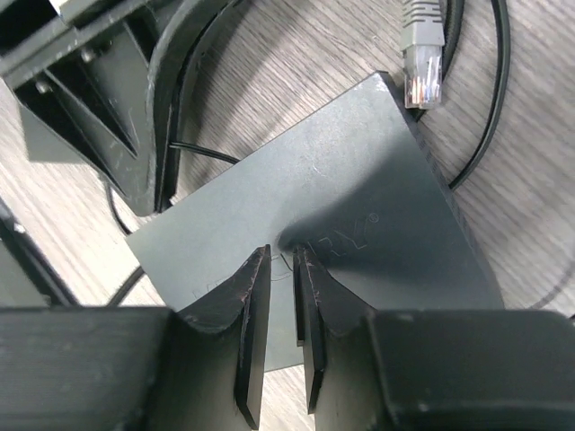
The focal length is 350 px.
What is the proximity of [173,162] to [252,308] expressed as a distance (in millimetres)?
109

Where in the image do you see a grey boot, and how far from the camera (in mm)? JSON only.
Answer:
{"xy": [423, 32], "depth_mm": 134}

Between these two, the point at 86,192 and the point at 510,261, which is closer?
the point at 510,261

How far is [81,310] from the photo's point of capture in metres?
0.035

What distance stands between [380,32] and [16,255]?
35.6cm

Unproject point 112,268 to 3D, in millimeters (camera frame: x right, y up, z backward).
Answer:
(-131, -40, -260)

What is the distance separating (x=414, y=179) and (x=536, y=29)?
0.070 meters

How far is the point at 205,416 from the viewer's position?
0.058 meters

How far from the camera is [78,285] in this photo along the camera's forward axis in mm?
284

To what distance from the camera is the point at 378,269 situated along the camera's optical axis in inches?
5.53

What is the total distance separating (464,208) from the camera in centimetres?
14.9

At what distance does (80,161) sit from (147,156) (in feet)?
0.252

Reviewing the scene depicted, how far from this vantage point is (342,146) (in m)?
0.132

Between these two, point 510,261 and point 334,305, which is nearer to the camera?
point 334,305

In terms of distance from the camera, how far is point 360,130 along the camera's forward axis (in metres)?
0.127

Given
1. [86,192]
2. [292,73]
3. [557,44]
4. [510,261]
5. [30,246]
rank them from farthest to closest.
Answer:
1. [30,246]
2. [86,192]
3. [292,73]
4. [510,261]
5. [557,44]

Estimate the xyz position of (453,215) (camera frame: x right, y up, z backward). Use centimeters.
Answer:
(5.8, 0.0, -12.4)

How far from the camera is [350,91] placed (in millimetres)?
125
